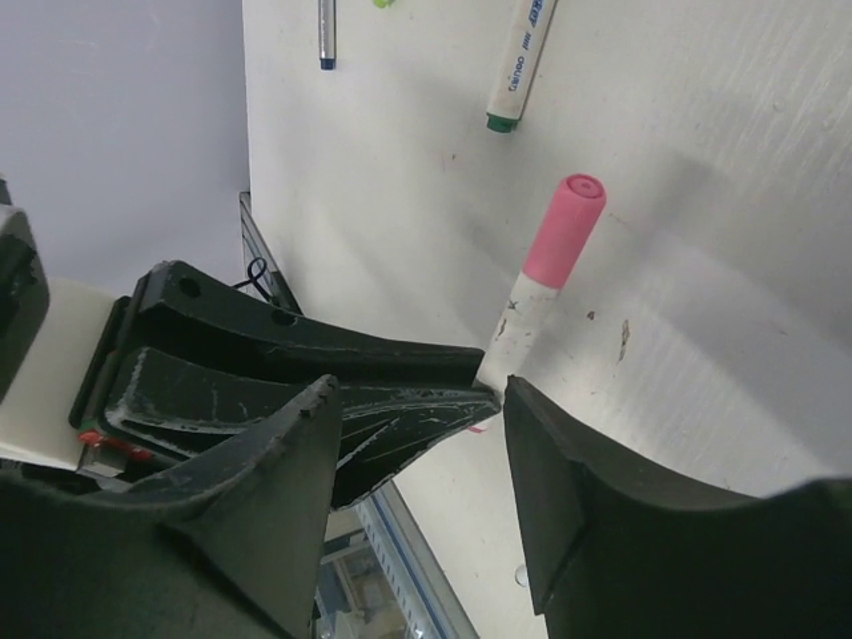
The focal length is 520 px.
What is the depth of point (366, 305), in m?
0.389
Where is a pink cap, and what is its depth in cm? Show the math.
Position in the image: (578, 203)
Endpoints: (538, 282), (590, 177)
Size in the image = √((590 − 538)² + (282 − 177)²) = 117 px
Real size ≈ 3.0 cm
Distance from the camera = focal length × real size ÷ size in the image = 520 × 3.0 ÷ 117 = 13.3 cm
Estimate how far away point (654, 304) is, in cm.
16.4
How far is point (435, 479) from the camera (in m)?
0.331
